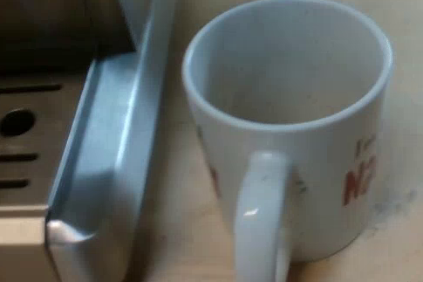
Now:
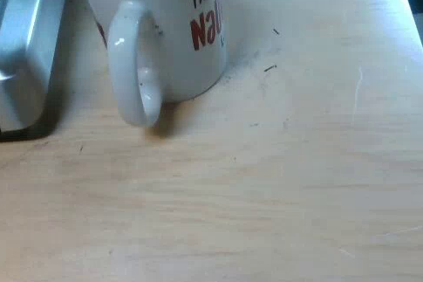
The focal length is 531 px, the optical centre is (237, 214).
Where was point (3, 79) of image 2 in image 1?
[77, 241]
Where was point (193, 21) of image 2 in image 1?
[349, 172]
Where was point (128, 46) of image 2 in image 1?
[265, 220]
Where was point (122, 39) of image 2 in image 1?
[256, 209]
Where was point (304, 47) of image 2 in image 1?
out of view
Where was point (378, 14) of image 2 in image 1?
out of view
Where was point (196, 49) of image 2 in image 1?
[345, 204]
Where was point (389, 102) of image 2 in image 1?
out of view
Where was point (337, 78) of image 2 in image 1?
out of view
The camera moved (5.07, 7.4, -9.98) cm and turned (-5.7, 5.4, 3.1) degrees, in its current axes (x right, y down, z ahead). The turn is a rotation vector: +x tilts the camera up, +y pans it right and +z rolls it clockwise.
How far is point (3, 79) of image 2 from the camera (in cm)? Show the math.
Match in image 1: (77, 241)
Lens distortion: small
With the camera's turn undone = (77, 241) rotated by (5.7, -5.4, -3.1) degrees = (21, 198)
Parallax in y = 198 - 79 = 119 px
Pixels from centre = 198 - 214 = -16 px
Depth = (focal length * move down - pixels from centre * move ahead) / parallax = (531 * 7.4 - (-16) * (-9.98)) / 119 = (3929.4 - 159.68) / 119 = 3769.72 / 119 = 31.7 cm
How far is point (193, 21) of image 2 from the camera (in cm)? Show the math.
Match in image 1: (349, 172)
Lens distortion: small
With the camera's turn undone = (349, 172) rotated by (5.7, -5.4, -3.1) degrees = (295, 115)
Parallax in x = 295 - 193 = 102 px
Pixels from centre = 295 - 237 = 58 px
Depth = (focal length * move right - pixels from centre * move ahead) / parallax = (531 * 5.07 - 58 * (-9.98)) / 102 = (2692.17 - (-578.84)) / 102 = 3271.01 / 102 = 32.1 cm
